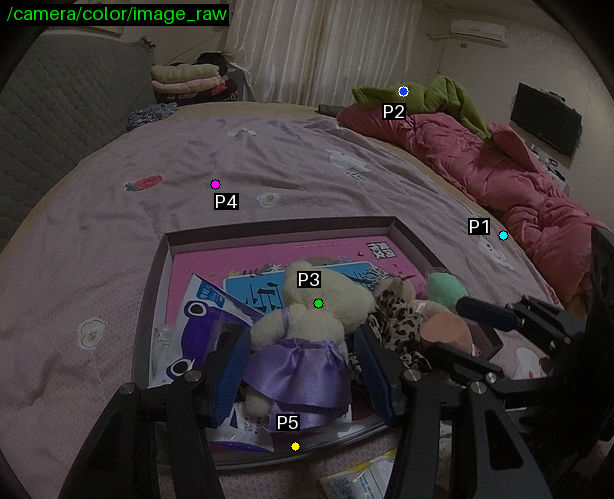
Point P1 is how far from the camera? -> Approximately 40.3 cm
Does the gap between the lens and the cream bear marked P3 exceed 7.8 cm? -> Yes
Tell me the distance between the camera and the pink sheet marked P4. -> Approximately 34.5 cm
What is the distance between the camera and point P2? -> Approximately 72.7 cm
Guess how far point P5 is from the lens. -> Approximately 11.0 cm
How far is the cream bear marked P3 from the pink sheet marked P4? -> Approximately 30.2 cm
